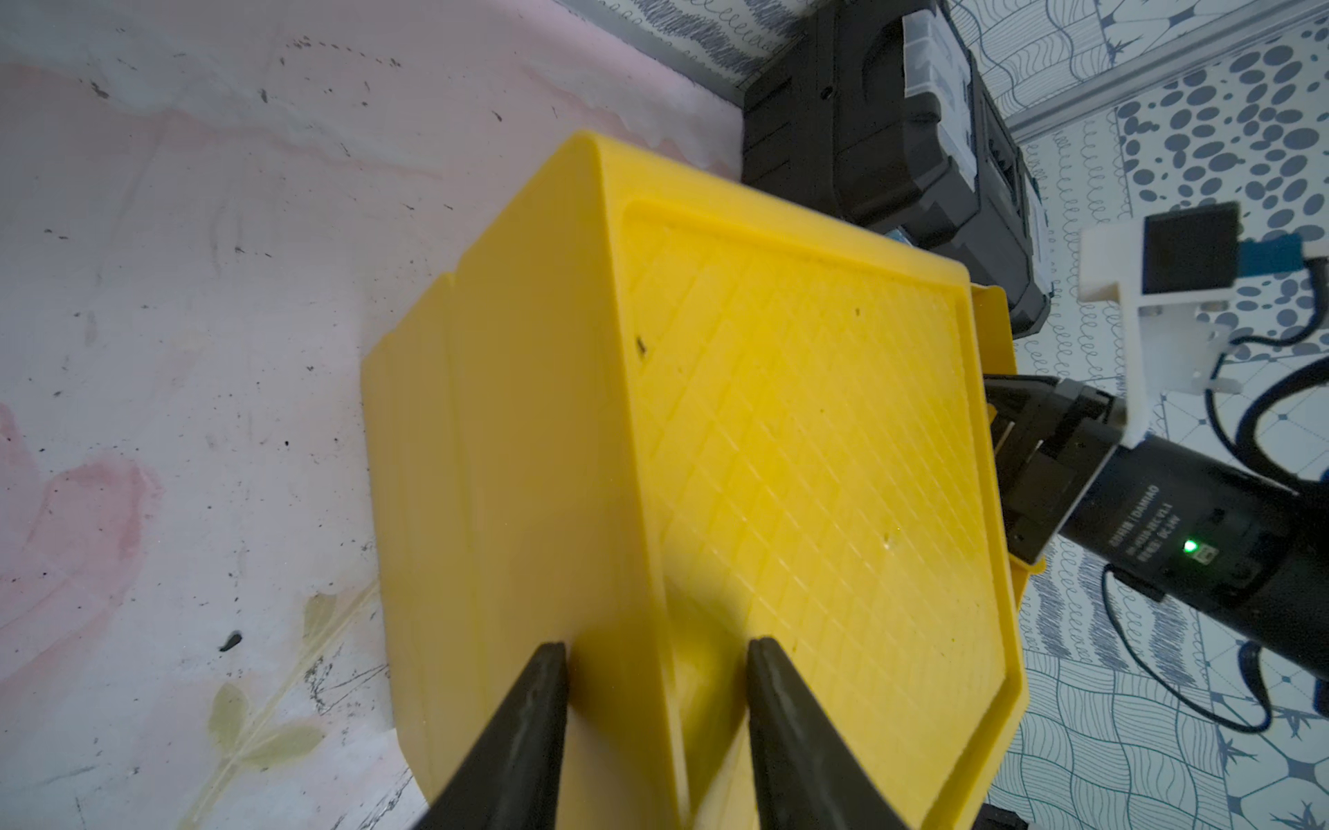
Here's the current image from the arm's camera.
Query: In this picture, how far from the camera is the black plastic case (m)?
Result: I'd estimate 0.381 m.
